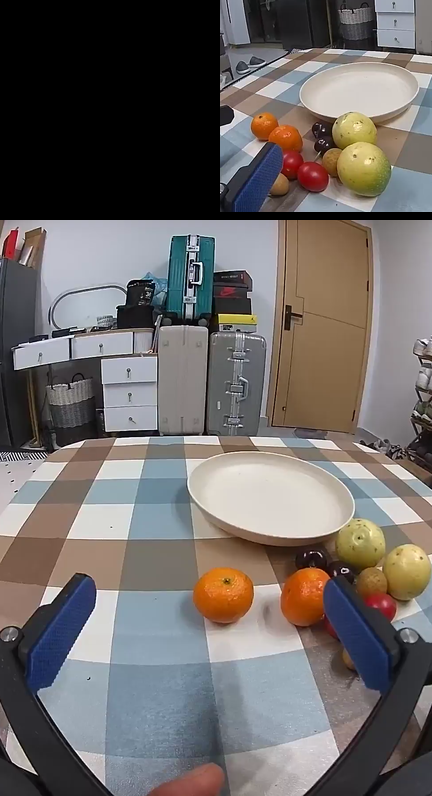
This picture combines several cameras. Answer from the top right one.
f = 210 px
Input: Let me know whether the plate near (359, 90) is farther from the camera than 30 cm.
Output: yes
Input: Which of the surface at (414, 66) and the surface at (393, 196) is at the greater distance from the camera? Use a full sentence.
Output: Of the two, the surface at (414, 66) and the surface at (393, 196), the farther is the surface at (414, 66).
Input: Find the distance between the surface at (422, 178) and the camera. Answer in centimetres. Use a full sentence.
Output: The z-distance from the camera to the surface at (422, 178) is 18.8 cm.
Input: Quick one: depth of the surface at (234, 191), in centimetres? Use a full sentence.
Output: In this image, the depth of the surface at (234, 191) is roughly 7.3 cm.
